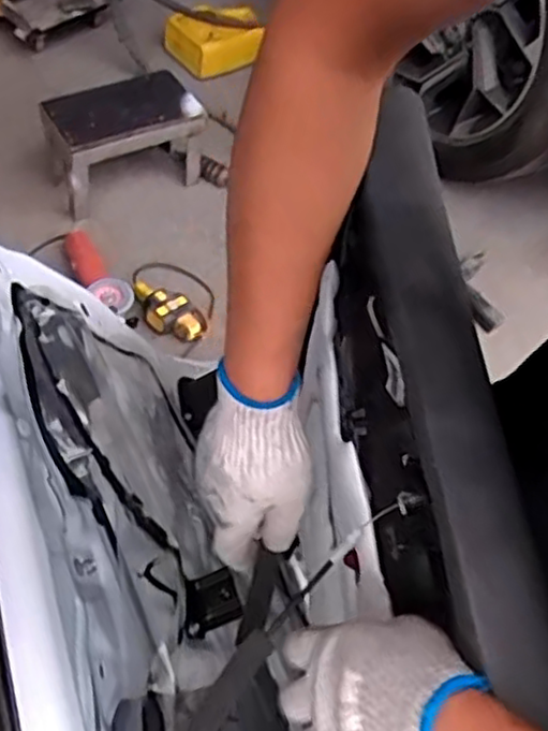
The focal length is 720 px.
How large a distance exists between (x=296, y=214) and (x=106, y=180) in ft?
4.289

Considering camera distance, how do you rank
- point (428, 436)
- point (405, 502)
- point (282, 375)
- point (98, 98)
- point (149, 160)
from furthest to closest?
point (149, 160)
point (98, 98)
point (405, 502)
point (282, 375)
point (428, 436)

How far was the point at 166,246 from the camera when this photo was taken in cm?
156.2

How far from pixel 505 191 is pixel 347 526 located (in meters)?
1.349

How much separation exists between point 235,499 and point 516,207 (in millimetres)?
1451

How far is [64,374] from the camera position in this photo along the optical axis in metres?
0.706

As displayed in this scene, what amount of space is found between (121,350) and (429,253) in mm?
505

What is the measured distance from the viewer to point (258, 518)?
499 mm

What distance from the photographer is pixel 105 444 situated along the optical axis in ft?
2.268

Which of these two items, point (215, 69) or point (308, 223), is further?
point (215, 69)

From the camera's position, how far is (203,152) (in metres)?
1.658

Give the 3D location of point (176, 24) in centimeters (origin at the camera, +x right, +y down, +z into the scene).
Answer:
(-26.2, -91.7, 186.2)

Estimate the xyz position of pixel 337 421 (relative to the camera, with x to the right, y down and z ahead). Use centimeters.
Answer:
(4.7, 4.2, 58.2)

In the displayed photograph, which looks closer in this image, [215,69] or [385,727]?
[385,727]

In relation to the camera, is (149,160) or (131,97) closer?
(131,97)

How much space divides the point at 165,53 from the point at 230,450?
5.825 ft

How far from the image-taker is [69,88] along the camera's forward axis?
5.955ft

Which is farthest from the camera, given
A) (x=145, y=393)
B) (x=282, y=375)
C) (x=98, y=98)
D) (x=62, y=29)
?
(x=62, y=29)

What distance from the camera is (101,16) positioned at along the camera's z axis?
2.011 meters

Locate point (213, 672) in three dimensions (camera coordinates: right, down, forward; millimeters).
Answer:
(-59, 280, 684)

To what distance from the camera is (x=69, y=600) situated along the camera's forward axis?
1.708 ft

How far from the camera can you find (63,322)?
74.3cm

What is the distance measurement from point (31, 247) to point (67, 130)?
0.853 ft
